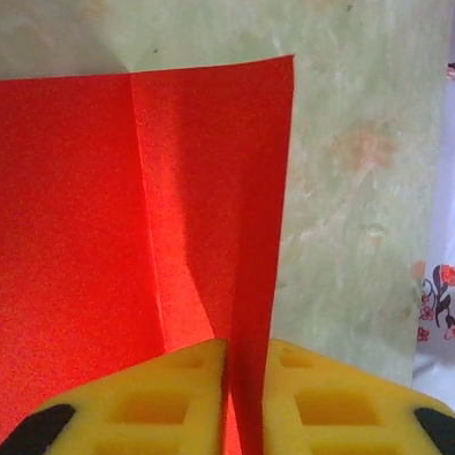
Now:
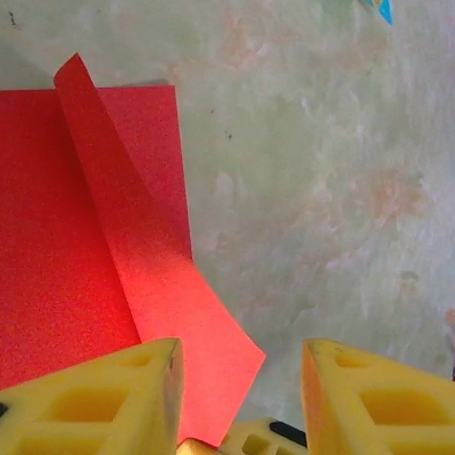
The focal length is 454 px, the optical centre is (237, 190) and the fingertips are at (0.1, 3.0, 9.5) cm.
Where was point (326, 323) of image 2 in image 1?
[299, 300]
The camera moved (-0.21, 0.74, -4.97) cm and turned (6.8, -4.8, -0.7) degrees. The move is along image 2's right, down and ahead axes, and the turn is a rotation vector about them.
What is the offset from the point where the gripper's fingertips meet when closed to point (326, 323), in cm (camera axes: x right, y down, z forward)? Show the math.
Match in image 1: (299, 300)
Lens distortion: small
With the camera's turn undone = (299, 300) rotated by (-6.8, 4.8, 0.7) degrees = (340, 362)
Disparity in y = 362 - 323 = 39 px
Pixels from centre = 362 - 190 = 172 px
Depth = (focal length × move down - pixels from centre × move ahead) / disparity = (454 × 0.74 - 172 × (-4.97)) / 39 = (335.96 - (-854.84)) / 39 = 1190.8 / 39 = 30.5 cm
Right of the camera = (x - centre x) × depth / focal length = (326 - 237) × 30.5 / 454 = 6.0 cm
Down from the camera = (y - centre y) × depth / focal length = (323 - 190) × 30.5 / 454 = 8.9 cm
From the fingertips = (right, down, depth) - fingertips = (6.0, 8.9, 30.5) - (0.1, 3.0, 9.5) = (5.9, 5.9, 21.0) cm
Between the fingers? no
